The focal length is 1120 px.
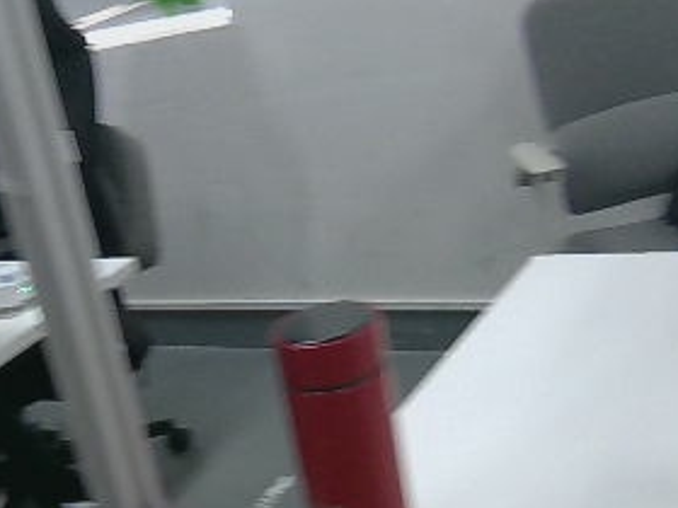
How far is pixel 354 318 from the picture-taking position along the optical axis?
67.6cm

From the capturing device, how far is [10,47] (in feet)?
2.226

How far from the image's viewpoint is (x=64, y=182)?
707mm

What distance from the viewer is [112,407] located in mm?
732

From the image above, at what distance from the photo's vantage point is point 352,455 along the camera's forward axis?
678 mm
